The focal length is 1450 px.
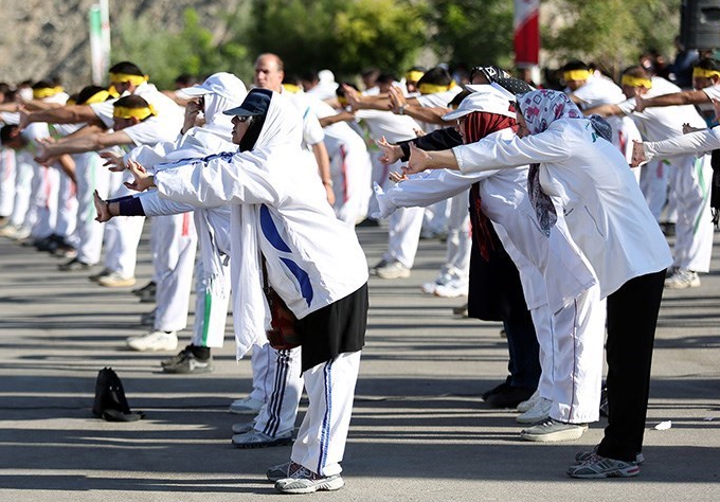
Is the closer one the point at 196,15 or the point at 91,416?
the point at 91,416

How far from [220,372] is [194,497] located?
3.64 m

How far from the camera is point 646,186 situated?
16.7 meters

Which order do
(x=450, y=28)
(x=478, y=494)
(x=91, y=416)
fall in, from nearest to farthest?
(x=478, y=494), (x=91, y=416), (x=450, y=28)

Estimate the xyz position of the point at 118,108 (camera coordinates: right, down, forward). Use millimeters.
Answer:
(-1945, -1145, 11625)

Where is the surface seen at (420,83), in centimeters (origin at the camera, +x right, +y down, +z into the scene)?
(57, -158, 1360)

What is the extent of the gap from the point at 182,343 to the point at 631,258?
19.3 ft

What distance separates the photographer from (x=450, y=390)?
9.72m

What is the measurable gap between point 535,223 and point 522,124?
1025 mm

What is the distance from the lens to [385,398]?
9.49m

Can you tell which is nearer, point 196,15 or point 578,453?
point 578,453

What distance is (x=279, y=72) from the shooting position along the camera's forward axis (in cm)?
1150

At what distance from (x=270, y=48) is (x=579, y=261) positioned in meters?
41.4

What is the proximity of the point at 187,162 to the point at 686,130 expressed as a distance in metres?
3.52

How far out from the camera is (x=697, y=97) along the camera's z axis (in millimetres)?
11727

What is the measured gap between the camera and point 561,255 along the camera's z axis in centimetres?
788

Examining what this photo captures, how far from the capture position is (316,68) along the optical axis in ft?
154

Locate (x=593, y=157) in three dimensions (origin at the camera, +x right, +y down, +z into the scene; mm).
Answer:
(1126, -452, 6985)

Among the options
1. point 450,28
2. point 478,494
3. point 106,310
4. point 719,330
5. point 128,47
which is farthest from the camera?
point 128,47

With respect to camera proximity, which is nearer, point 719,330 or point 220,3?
point 719,330

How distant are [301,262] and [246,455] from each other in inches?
57.7

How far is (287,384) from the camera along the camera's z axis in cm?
822

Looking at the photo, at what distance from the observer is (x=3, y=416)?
9.18 meters
